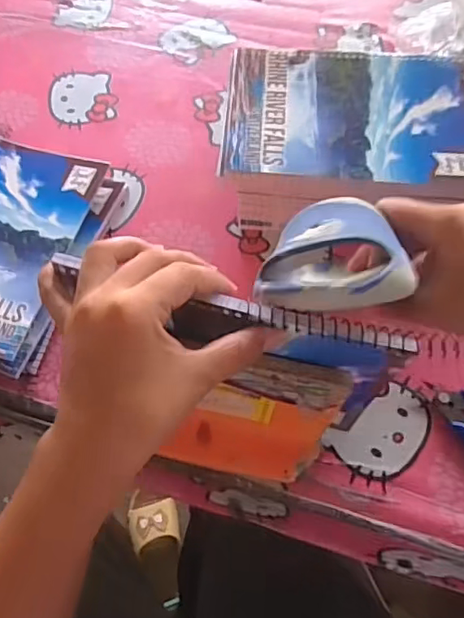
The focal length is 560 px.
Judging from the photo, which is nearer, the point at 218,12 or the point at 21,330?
the point at 21,330

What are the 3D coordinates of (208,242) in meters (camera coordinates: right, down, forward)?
(-0.023, -0.061, 0.506)

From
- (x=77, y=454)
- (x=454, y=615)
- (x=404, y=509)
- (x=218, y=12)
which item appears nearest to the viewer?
(x=77, y=454)

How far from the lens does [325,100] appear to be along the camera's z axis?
0.480 meters

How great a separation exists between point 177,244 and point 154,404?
0.270 m

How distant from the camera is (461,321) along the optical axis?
34.3 cm

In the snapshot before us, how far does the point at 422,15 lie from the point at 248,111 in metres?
0.313

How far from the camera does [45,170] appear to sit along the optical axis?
484mm

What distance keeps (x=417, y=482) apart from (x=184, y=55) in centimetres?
49.0

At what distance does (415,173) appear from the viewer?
448 mm

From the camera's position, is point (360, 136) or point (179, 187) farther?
point (179, 187)

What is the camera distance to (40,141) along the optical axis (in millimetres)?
547

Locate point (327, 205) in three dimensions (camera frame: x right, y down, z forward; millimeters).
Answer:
(57, -66, 358)

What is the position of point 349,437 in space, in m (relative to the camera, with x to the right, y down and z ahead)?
(0.082, 0.092, 0.428)

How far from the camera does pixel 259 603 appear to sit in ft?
1.859

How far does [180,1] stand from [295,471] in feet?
1.855

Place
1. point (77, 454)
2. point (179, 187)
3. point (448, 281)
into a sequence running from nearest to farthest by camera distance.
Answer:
point (77, 454) < point (448, 281) < point (179, 187)

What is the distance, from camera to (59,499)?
263 mm

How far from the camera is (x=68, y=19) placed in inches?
25.28

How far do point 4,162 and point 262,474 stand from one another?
1.136ft

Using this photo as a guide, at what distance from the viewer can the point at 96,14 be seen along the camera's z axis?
649mm

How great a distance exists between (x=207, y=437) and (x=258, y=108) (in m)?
0.272
